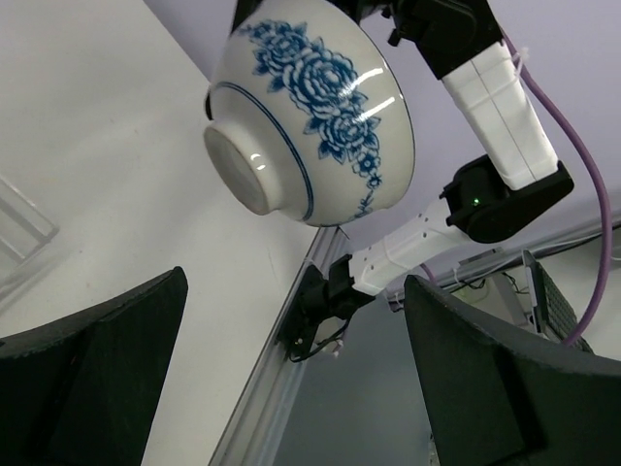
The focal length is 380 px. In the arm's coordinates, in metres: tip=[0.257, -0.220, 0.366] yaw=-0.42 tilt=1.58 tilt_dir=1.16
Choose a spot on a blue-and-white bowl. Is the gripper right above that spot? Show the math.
Blue-and-white bowl: at (309, 136)
Going straight down, the gripper lands at: (15, 430)
Gap right in the image ≈ -0.022 m, ignoring height (the point only appears right of the landing spot because of the viewpoint)
Gap up in the image ≈ 0.045 m
Image right, in the arm's axes = (cos(yaw), sin(yaw)) = (cos(-0.42), sin(-0.42)) = (0.913, -0.408)
Image up, in the arm's axes = (-sin(yaw), cos(yaw)) = (0.408, 0.913)
Move = gap right * image right + gap up * image up = -0.022 * (0.913, -0.408) + 0.045 * (0.408, 0.913) = (-0.002, 0.050) m
Goal = tip + move = (0.257, -0.220) + (-0.002, 0.050) = (0.255, -0.170) m
Length of the move = sqrt((-0.002)^2 + 0.050^2) = 0.050 m
Lined up (within 0.02 m)? 0.050 >= 0.02, so no
